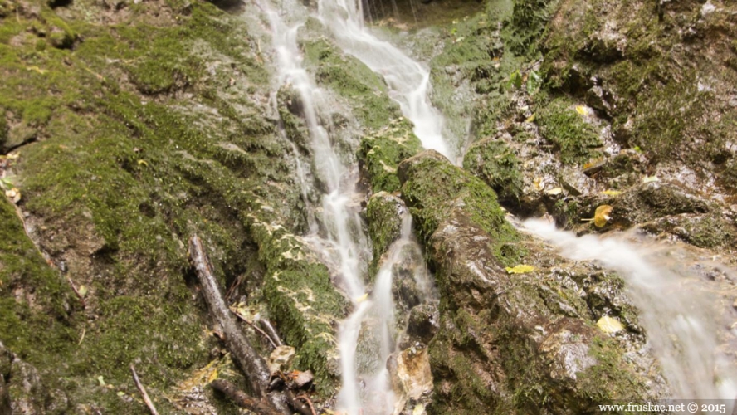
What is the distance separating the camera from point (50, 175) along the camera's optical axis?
231 inches

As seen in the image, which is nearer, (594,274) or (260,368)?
(594,274)

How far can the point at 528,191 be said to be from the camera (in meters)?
6.03

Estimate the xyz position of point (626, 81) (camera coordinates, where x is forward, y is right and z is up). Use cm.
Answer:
(615, 356, 174)

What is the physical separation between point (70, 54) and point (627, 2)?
9364mm

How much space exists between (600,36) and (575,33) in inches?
19.5

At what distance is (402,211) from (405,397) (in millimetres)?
2418

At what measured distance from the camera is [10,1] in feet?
26.8

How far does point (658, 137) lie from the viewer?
18.1 feet

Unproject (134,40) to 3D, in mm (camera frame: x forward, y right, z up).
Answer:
(9047, -4749, 3399)

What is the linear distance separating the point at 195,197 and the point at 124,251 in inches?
59.8

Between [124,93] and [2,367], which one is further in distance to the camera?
[124,93]

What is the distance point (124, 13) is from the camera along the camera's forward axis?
31.8 ft

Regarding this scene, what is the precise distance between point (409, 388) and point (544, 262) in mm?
1879

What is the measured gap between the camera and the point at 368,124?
8.29m

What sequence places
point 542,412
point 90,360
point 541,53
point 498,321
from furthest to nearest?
point 541,53
point 90,360
point 498,321
point 542,412

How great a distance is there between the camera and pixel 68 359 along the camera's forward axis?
4.62m

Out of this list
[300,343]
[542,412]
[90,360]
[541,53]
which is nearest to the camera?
[542,412]

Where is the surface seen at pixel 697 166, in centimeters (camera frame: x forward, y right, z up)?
(509, 376, 47)

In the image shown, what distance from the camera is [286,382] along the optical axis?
5.20 m

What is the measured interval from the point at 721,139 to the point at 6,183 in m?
8.56

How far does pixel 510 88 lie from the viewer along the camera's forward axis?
7.61m

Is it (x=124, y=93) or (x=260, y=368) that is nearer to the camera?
(x=260, y=368)
